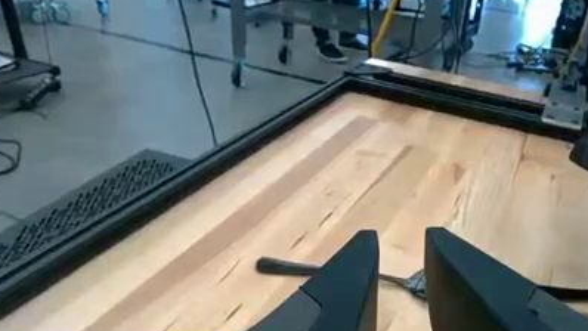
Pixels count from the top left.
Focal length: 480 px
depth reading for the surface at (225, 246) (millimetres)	406
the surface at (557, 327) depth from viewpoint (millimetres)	58
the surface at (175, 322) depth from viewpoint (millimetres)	334
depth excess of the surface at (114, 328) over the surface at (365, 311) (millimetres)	262
